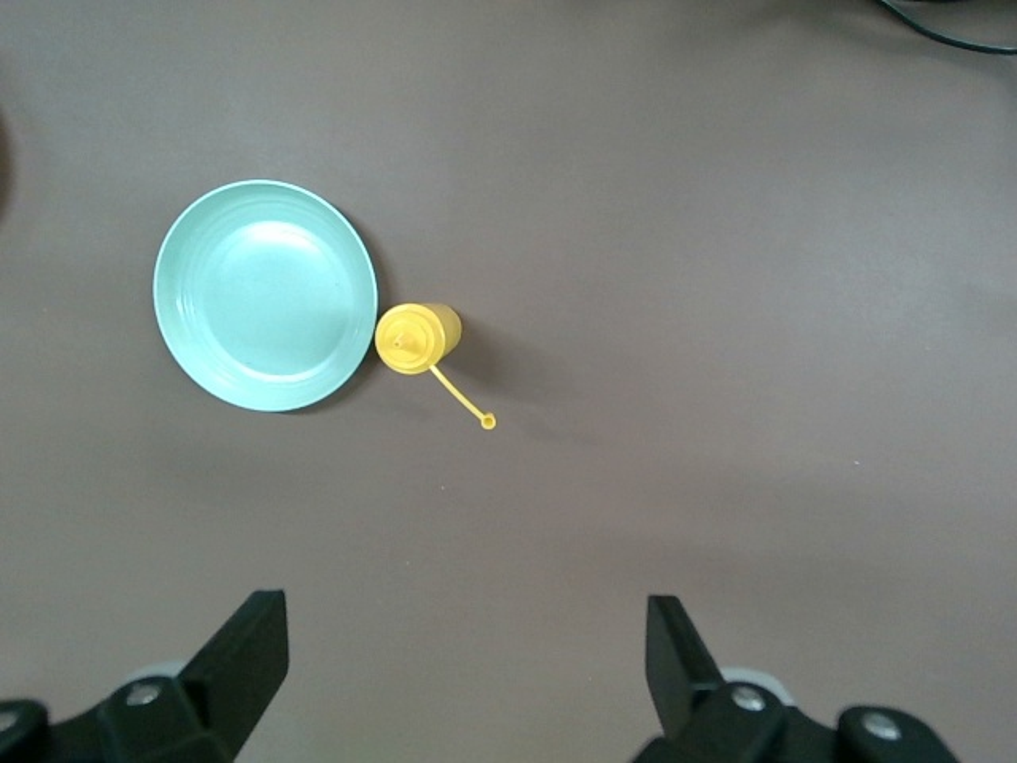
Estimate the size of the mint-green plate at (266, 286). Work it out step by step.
Real span ≈ 20.0 cm
Edge pixels: (266, 180), (266, 410)
Span in pixels = 410 - 180 = 230 px
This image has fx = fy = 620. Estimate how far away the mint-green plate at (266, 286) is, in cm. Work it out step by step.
Depth = focal length · real span / span in pixels = 620 · 20.0 / 230 = 53.9 cm
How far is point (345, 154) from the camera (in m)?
0.537
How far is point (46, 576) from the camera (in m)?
0.606
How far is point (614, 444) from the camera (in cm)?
56.2
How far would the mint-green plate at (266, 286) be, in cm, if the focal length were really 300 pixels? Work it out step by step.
Depth = focal length · real span / span in pixels = 300 · 20.0 / 230 = 26.1 cm
